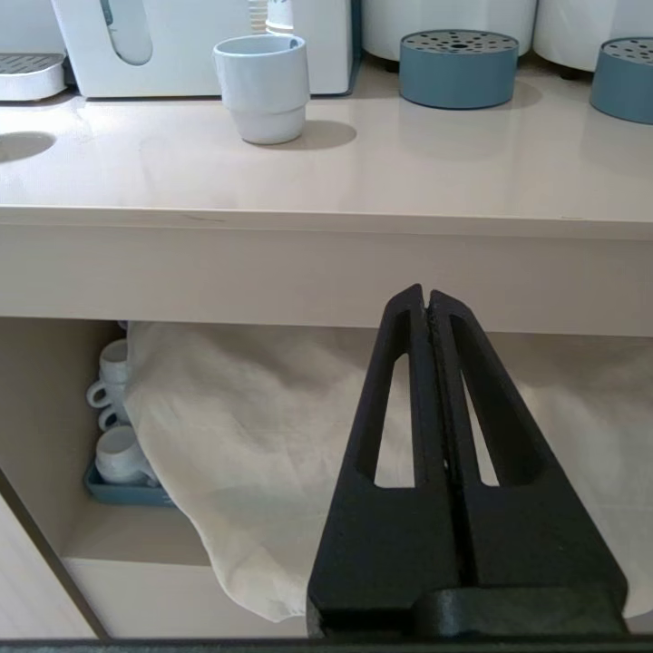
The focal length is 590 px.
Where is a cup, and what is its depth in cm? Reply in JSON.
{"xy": [263, 71], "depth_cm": 46.2}
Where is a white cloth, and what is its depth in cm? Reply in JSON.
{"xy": [243, 391], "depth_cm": 72.1}
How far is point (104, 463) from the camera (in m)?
0.770
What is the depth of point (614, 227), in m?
0.399
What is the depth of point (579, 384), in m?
0.678
